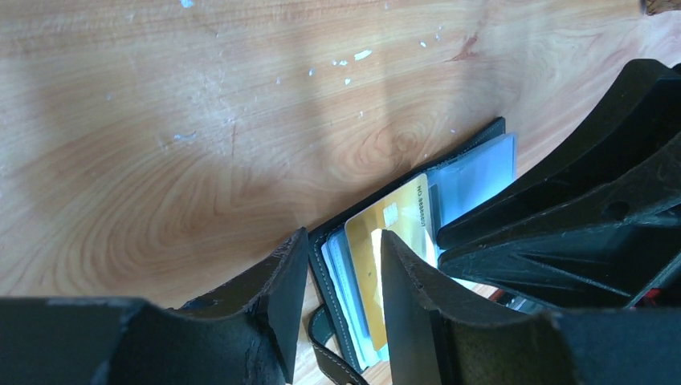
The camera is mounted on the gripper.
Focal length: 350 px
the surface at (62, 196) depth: 4 inches
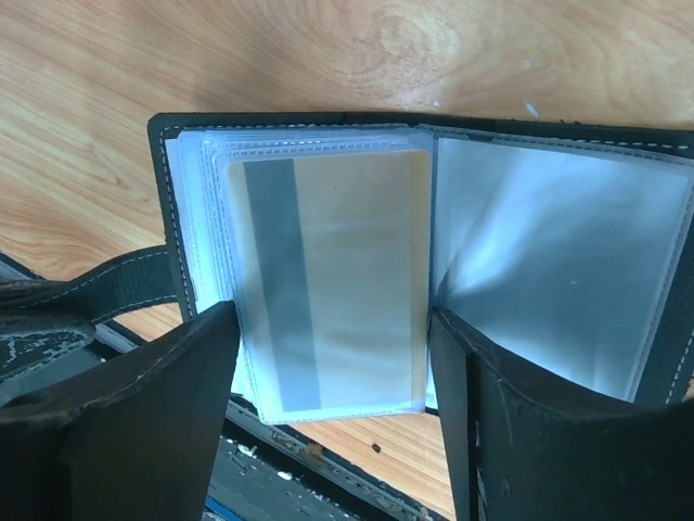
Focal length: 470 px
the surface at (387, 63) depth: 5 inches
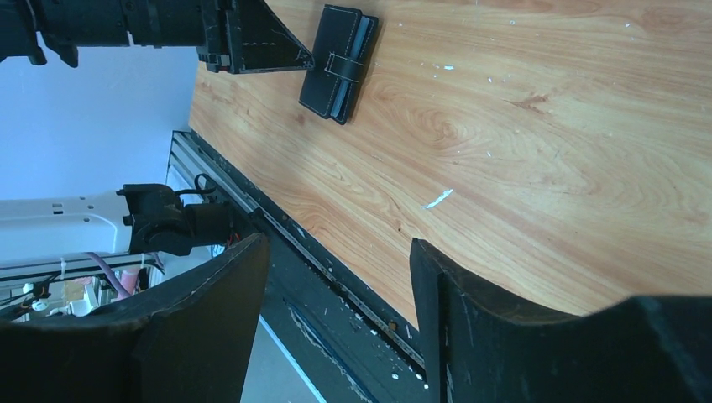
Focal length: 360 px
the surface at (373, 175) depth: 14 inches
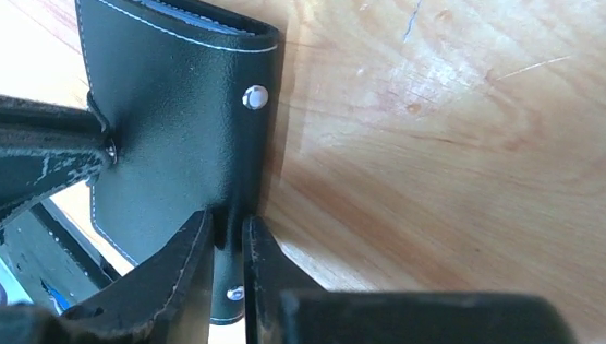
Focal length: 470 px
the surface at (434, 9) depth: 4 inches
